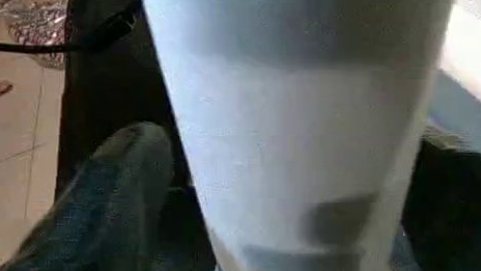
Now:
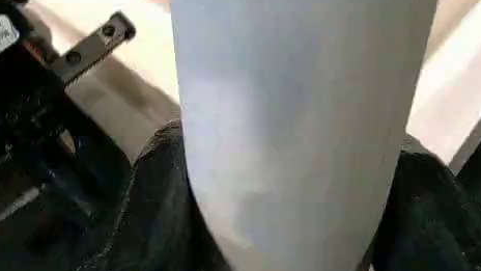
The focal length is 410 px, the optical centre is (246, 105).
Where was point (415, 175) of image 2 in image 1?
on the gripper
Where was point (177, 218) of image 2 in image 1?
on the gripper
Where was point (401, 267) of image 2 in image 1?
on the gripper
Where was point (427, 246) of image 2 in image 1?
on the gripper
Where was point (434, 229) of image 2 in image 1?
on the gripper
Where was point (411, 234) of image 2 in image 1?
on the gripper
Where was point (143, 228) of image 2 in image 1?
on the gripper
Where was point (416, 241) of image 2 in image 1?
on the gripper
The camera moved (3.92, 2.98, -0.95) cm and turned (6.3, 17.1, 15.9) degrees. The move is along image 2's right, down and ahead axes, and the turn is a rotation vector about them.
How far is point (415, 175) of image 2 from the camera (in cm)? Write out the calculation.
Same point in image 1: it moves with the camera, so can't triangulate
Depth by eye ≈ 7.5 cm
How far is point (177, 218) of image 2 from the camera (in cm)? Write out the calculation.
Same point in image 1: it moves with the camera, so can't triangulate
Depth by eye ≈ 6.9 cm
